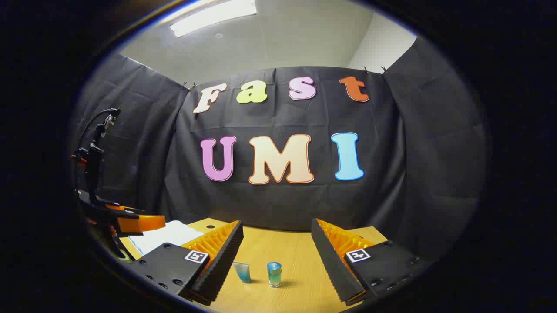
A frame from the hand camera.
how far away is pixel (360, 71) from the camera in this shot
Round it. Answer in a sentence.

Pixel (360, 71) is at a depth of 88 centimeters.

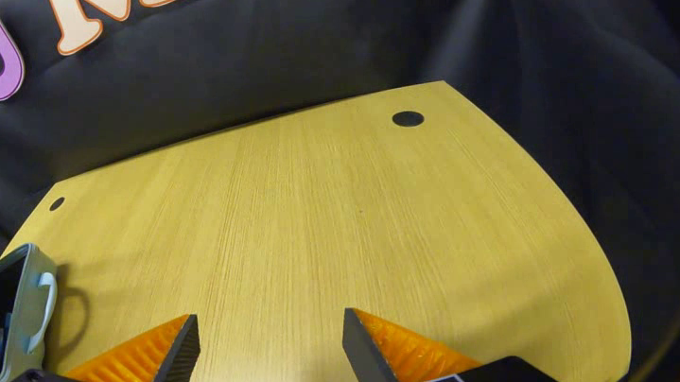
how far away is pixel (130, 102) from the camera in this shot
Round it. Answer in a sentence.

Pixel (130, 102) is at a depth of 53 centimeters.

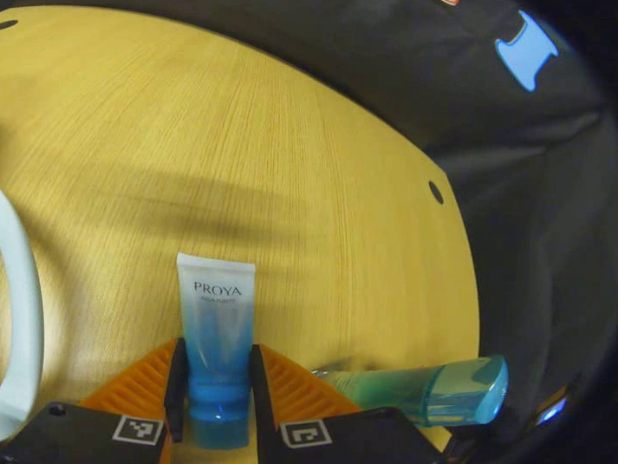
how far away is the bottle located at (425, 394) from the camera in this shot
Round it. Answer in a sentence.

The bottle located at (425, 394) is at a depth of 10 centimeters.

